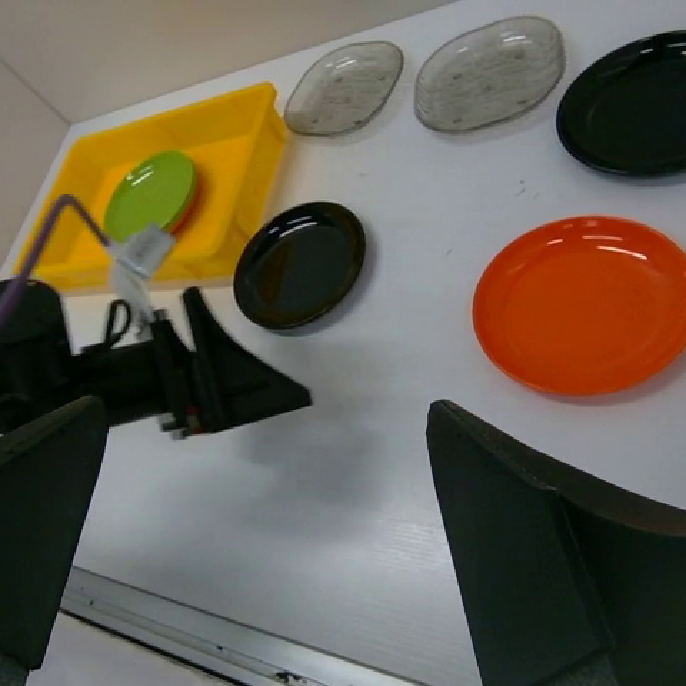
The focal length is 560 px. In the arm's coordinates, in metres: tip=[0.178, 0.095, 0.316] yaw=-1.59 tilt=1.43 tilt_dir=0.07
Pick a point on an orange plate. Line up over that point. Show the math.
Orange plate: pixel (589, 303)
Going straight down, the gripper lands at: (506, 566)
Error right in the image ≈ 0.095 m
Error up in the image ≈ 0.179 m
Image right, in the arm's axes = (cos(yaw), sin(yaw)) = (cos(-1.59), sin(-1.59)) = (-0.019, -1.000)
Image up, in the arm's axes = (-sin(yaw), cos(yaw)) = (1.000, -0.019)
Move = error right · image right + error up · image up = 0.095 · (-0.019, -1.000) + 0.179 · (1.000, -0.019) = (0.177, -0.098) m
Goal = tip + move = (0.178, 0.095) + (0.177, -0.098) = (0.355, -0.003) m
Length of the move = √(0.177² + (-0.098)²) = 0.202 m
Lined up already (within 0.02 m)? 0.202 ≥ 0.02, so no
